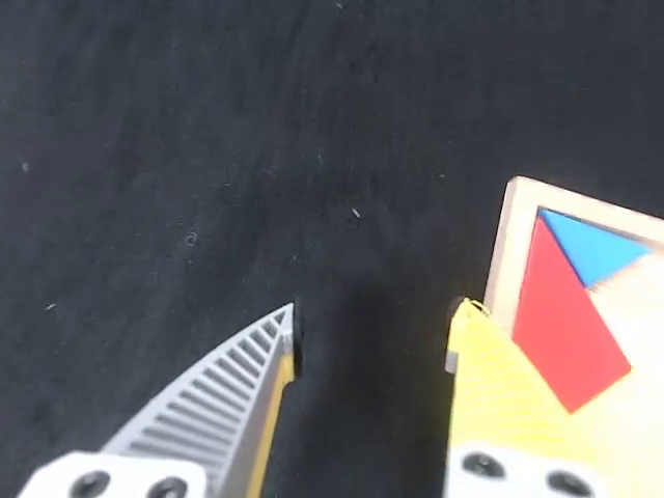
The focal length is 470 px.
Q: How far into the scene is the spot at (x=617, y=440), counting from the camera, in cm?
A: 17.8 centimetres
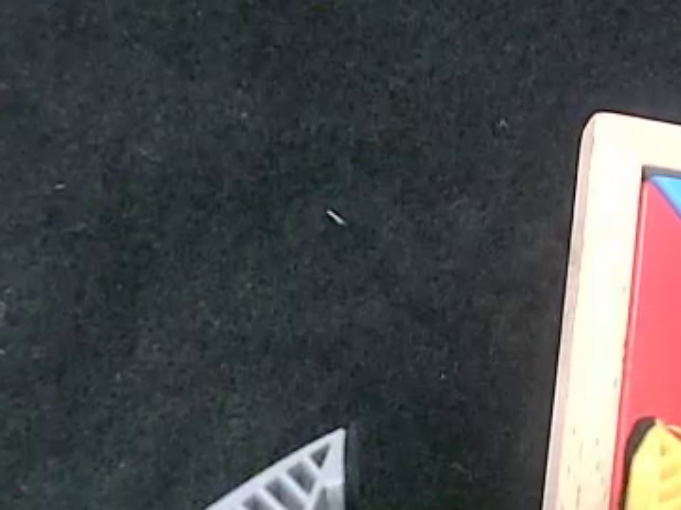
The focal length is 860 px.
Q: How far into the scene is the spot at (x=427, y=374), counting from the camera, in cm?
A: 16.0 centimetres
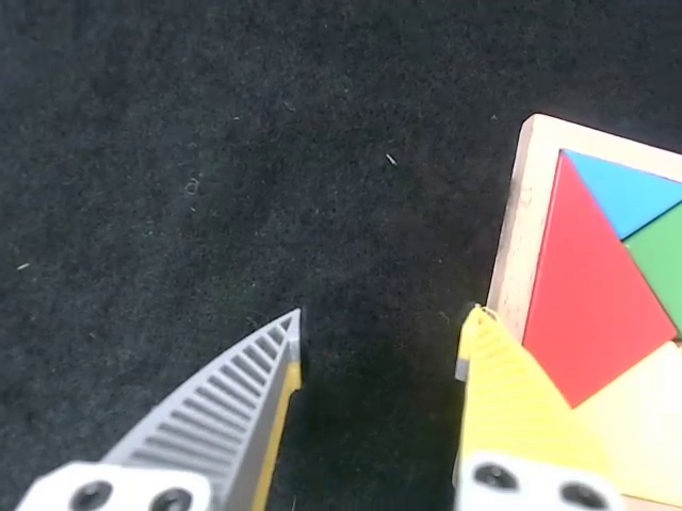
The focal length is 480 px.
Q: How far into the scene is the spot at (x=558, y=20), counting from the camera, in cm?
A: 17.3 centimetres
